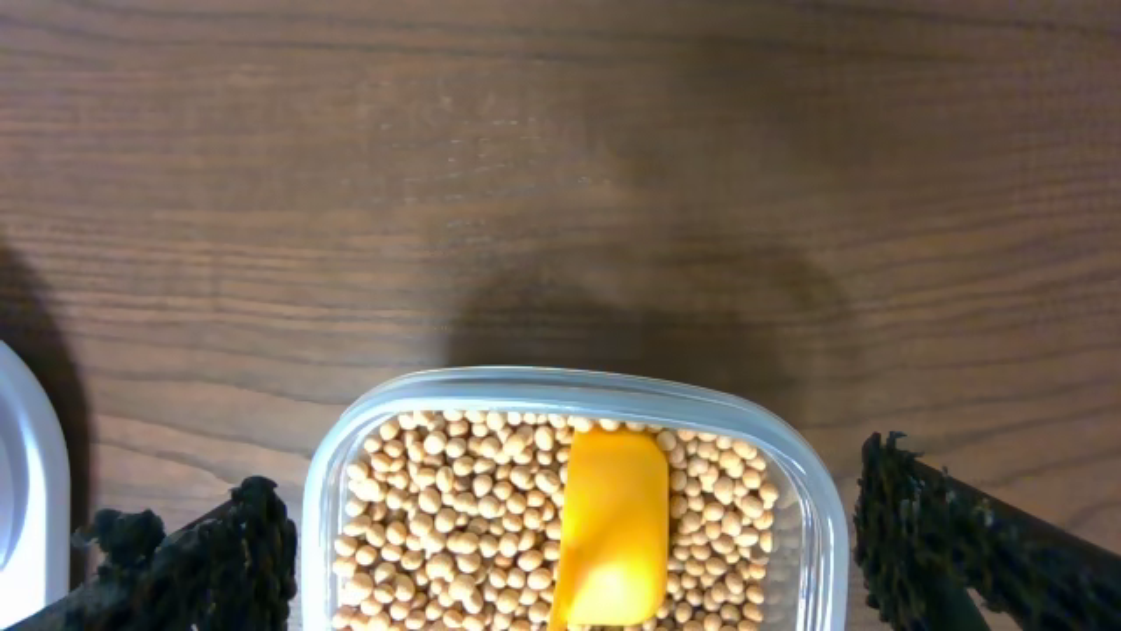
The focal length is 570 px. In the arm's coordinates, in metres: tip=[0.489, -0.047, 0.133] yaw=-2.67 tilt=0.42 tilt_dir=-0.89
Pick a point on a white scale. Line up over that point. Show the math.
White scale: pixel (32, 447)
Going straight down, the gripper lands at: (581, 421)
Gap right in the image ≈ -0.235 m
Gap up in the image ≈ -0.026 m
Image right, in the arm's axes = (cos(yaw), sin(yaw)) = (cos(-2.67), sin(-2.67)) = (-0.891, -0.454)
Image up, in the arm's axes = (-sin(yaw), cos(yaw)) = (0.454, -0.891)
Move = gap right · image right + gap up · image up = -0.235 · (-0.891, -0.454) + (-0.026) · (0.454, -0.891) = (0.198, 0.130) m
New position = tip + move = (0.489, -0.047) + (0.198, 0.130) = (0.687, 0.083) m
Length of the move = √(0.198² + 0.130²) = 0.237 m
Lined up to begin with (within 0.02 m)? 0.237 ≥ 0.02, so no
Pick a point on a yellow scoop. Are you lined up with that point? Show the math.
Yellow scoop: pixel (608, 593)
Going straight down, the gripper lands at: (581, 421)
Gap right in the image ≈ 0.009 m
Gap up in the image ≈ -0.045 m
Image right, in the arm's axes = (cos(yaw), sin(yaw)) = (cos(-2.67), sin(-2.67)) = (-0.891, -0.454)
Image up, in the arm's axes = (-sin(yaw), cos(yaw)) = (0.454, -0.891)
Move = gap right · image right + gap up · image up = 0.009 · (-0.891, -0.454) + (-0.045) · (0.454, -0.891) = (-0.028, 0.036) m
New position = tip + move = (0.489, -0.047) + (-0.028, 0.036) = (0.461, -0.011) m
Length of the move = √((-0.028)² + 0.036²) = 0.046 m
Lined up (within 0.02 m)? 0.046 ≥ 0.02, so no
